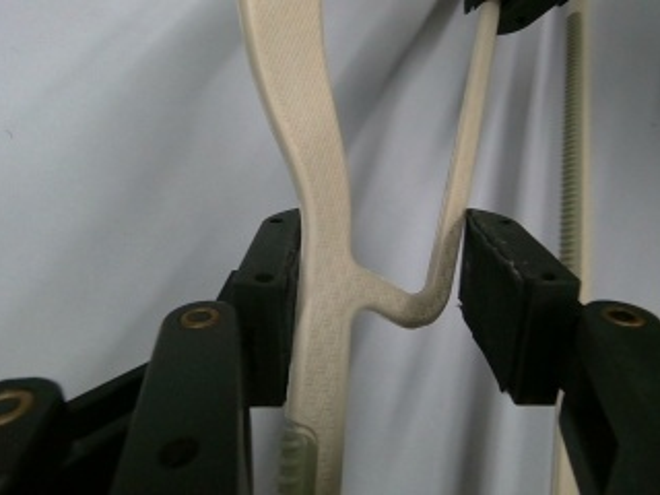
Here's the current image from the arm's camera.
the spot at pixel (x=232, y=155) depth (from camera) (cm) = 14
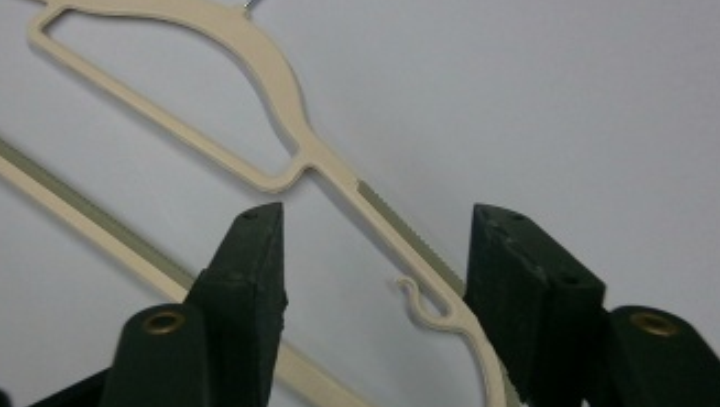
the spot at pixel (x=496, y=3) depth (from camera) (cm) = 26
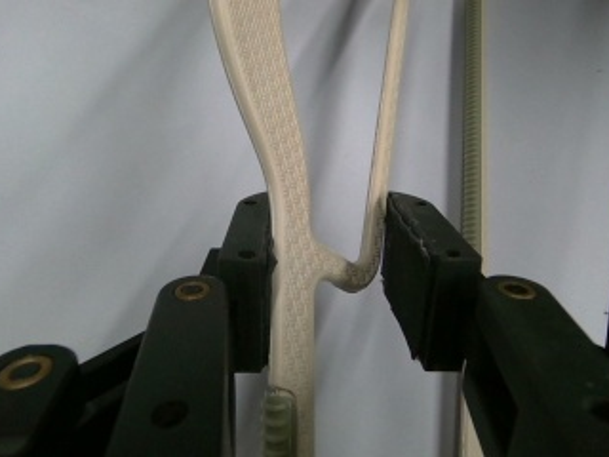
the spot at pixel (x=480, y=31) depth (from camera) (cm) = 18
